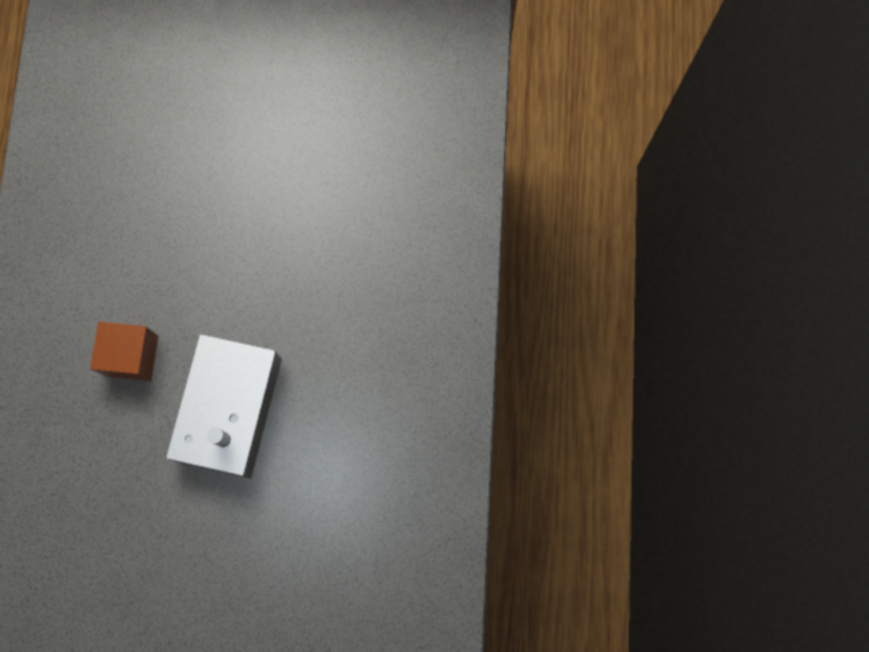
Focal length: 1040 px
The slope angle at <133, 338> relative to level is 0°.
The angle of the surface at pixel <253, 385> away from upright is 90°.
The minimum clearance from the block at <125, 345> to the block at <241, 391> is 5 cm.
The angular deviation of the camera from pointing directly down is 12°.
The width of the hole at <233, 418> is 1 cm.
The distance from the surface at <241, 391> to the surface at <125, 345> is 12 cm.
